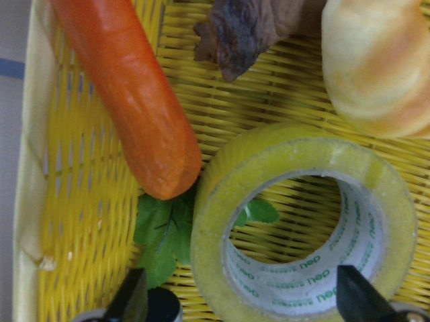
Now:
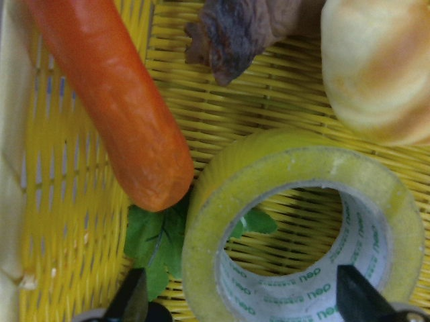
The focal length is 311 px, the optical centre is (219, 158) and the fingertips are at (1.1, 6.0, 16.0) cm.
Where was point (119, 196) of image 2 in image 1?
[130, 185]
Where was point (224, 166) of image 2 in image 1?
[230, 157]
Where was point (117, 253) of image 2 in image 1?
[127, 241]
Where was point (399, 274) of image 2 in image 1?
[393, 258]
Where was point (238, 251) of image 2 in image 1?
[241, 240]
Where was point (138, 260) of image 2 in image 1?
[147, 247]
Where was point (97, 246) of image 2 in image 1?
[109, 233]
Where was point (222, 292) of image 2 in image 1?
[227, 274]
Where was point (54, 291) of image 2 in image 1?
[70, 274]
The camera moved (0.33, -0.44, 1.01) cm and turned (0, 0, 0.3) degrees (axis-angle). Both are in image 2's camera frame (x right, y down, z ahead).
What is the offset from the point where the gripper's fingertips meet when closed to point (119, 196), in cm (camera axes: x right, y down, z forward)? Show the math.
Match in image 1: (130, 185)
Lens distortion: small
With the camera's turn undone = (130, 185) rotated by (0, 0, -0.3) degrees = (130, 185)
Disparity in x = 130 - 119 = 11 px
Pixels from centre = 130 - 219 = -89 px
Depth = (focal length * move right - pixels from centre * move ahead) / disparity = (311 * 0.33 - (-89) * 1.01) / 11 = (102.63 - (-89.89)) / 11 = 192.52 / 11 = 17.5 cm
Right of the camera = (x - centre x) * depth / focal length = (119 - 219) * 17.5 / 311 = -5.6 cm
Down from the camera = (y - centre y) * depth / focal length = (196 - 158) * 17.5 / 311 = 2.1 cm
Offset = (right, down, depth) - fingertips = (-5.6, 2.1, 17.5) - (1.1, 6.0, 16.0) = (-6.7, -3.9, 1.5) cm
Would the fingertips close on that exact spot? no
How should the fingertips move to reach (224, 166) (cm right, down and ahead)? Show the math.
Match in image 1: (230, 157)
Lens distortion: small
With the camera's turn undone = (230, 157) rotated by (0, 0, -0.3) degrees = (230, 157)
Disparity in y = 157 - 166 = -9 px, too small to triangulate
Estimated depth ≈ 14.4 cm
Right of the camera = (x - centre x) * depth / focal length = (224 - 219) * 14.4 / 311 = 0.2 cm
Down from the camera = (y - centre y) * depth / focal length = (166 - 158) * 14.4 / 311 = 0.4 cm
Offset = (right, down, depth) - fingertips = (0.2, 0.4, 14.4) - (1.1, 6.0, 16.0) = (-0.9, -5.6, -1.6) cm
Would the fingertips close on that exact spot? no
